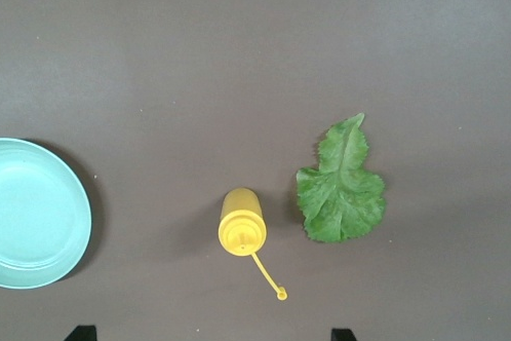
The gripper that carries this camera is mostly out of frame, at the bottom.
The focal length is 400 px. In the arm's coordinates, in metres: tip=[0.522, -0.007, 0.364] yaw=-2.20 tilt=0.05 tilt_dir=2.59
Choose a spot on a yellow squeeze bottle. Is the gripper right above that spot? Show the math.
Yellow squeeze bottle: pixel (242, 227)
Going straight down, the gripper lands at: (229, 209)
Error right in the picture ≈ 0.013 m
Error up in the picture ≈ -0.011 m
Picture right, in the arm's axes = (cos(yaw), sin(yaw)) = (cos(-2.20), sin(-2.20)) = (-0.589, -0.808)
Picture up, in the arm's axes = (-sin(yaw), cos(yaw)) = (0.808, -0.589)
Move = error right × picture right + error up × picture up = 0.013 × (-0.589, -0.808) + (-0.011) × (0.808, -0.589) = (-0.017, -0.004) m
Target = tip + move = (0.522, -0.007) + (-0.017, -0.004) = (0.505, -0.011) m
Length of the move = √((-0.017)² + (-0.004)²) = 0.017 m
Lined up (within 0.02 m)? 0.017 < 0.02, so yes
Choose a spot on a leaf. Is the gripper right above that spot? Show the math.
Leaf: pixel (340, 200)
Going straight down, the gripper lands at: (229, 209)
Error right in the picture ≈ 0.141 m
Error up in the picture ≈ -0.012 m, ignoring height (the point only appears above the landing spot because of the viewpoint)
Picture right, in the arm's axes = (cos(yaw), sin(yaw)) = (cos(-2.20), sin(-2.20)) = (-0.589, -0.808)
Picture up, in the arm's axes = (-sin(yaw), cos(yaw)) = (0.808, -0.589)
Move = error right × picture right + error up × picture up = 0.141 × (-0.589, -0.808) + (-0.012) × (0.808, -0.589) = (-0.093, -0.107) m
Target = tip + move = (0.522, -0.007) + (-0.093, -0.107) = (0.429, -0.114) m
Length of the move = √((-0.093)² + (-0.107)²) = 0.142 m
Lined up (within 0.02 m)? 0.142 ≥ 0.02, so no
